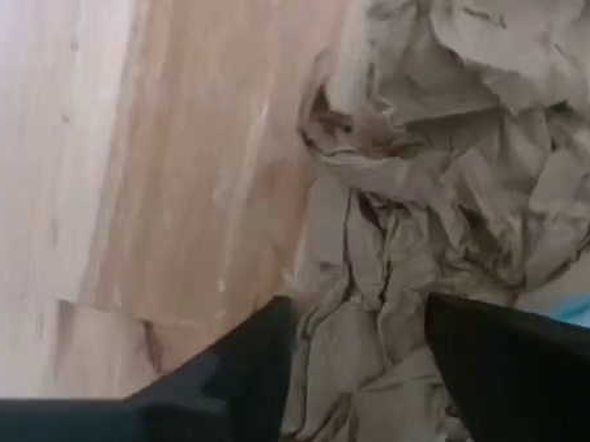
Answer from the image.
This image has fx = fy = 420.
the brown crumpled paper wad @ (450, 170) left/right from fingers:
2 centimetres to the right
